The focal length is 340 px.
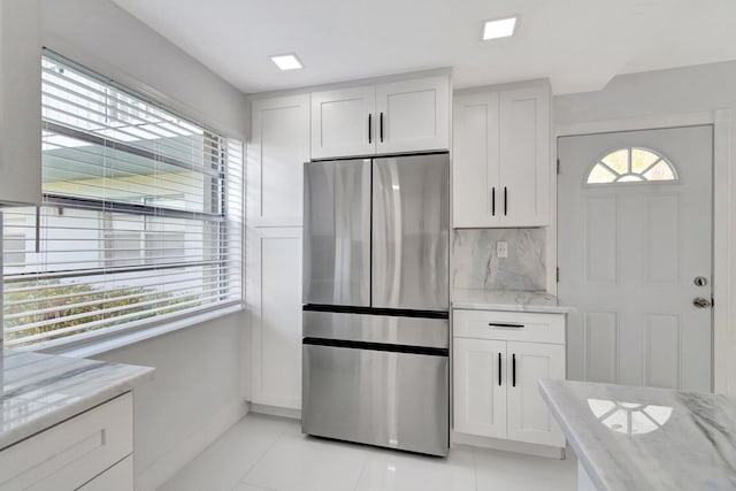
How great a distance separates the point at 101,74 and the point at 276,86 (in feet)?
3.73

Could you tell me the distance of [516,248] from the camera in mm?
2682

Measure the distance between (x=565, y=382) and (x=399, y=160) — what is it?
158 cm

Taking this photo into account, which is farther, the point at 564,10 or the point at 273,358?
the point at 273,358

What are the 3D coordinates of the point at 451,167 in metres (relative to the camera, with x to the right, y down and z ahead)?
(0.53, -0.50, 2.17)

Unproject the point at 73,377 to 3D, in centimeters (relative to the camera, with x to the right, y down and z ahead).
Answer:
(-81, 36, 93)

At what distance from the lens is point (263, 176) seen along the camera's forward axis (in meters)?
2.57

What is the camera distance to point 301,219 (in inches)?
97.5

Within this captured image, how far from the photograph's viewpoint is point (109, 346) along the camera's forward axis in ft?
5.11

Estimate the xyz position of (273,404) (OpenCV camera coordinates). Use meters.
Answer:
(-0.71, 1.18, 2.54)

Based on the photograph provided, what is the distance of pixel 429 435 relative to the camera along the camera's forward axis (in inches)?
82.2

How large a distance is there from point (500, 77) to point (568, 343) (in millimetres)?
2032

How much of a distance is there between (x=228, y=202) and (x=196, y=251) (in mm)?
462

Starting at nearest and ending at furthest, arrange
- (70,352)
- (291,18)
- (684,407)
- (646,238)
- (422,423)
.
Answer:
(684,407) < (70,352) < (291,18) < (422,423) < (646,238)

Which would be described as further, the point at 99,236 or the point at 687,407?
the point at 99,236

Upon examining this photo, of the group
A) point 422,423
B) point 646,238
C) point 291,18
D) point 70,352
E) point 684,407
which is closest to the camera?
point 684,407

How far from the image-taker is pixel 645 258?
248cm

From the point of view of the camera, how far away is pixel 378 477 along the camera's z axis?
1.94 meters

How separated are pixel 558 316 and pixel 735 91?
2.07 m

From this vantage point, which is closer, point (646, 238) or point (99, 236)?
point (99, 236)

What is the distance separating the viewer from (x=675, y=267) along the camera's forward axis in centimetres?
244

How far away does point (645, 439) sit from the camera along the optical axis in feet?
2.08

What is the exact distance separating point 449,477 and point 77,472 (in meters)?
1.79
